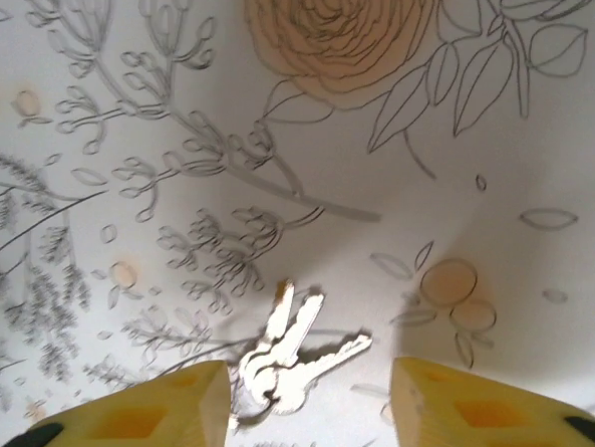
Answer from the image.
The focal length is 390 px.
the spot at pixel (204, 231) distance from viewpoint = 4.1 inches
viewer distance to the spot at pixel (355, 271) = 3.7 inches
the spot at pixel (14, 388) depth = 6.5 inches
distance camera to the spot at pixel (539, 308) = 3.3 inches
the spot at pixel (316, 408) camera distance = 4.5 inches
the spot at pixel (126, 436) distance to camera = 2.8 inches
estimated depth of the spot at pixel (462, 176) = 3.1 inches
